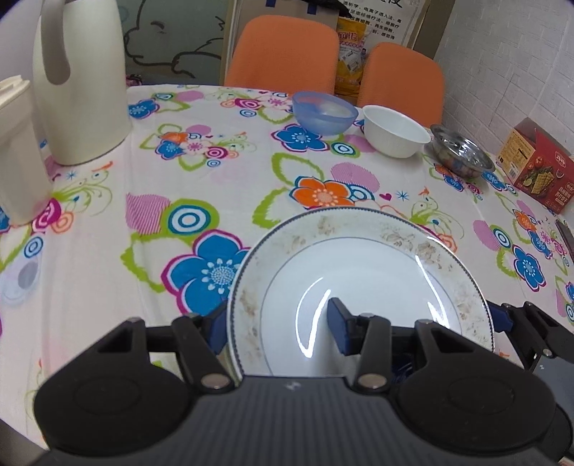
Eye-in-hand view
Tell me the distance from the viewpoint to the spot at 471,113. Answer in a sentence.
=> From where the picture was taken, the spot at 471,113 is about 854 mm away.
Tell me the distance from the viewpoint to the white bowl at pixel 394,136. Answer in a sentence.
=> From where the picture was taken, the white bowl at pixel 394,136 is about 328 mm away.
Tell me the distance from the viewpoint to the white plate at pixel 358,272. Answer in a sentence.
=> From where the picture was taken, the white plate at pixel 358,272 is about 180 mm away.
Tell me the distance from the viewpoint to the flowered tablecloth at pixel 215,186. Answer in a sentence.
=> From where the picture was taken, the flowered tablecloth at pixel 215,186 is about 258 mm away.
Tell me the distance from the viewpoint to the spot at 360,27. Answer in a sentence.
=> From where the picture was taken, the spot at 360,27 is about 971 mm away.
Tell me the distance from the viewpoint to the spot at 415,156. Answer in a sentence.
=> From where the picture was taken, the spot at 415,156 is about 402 mm away.
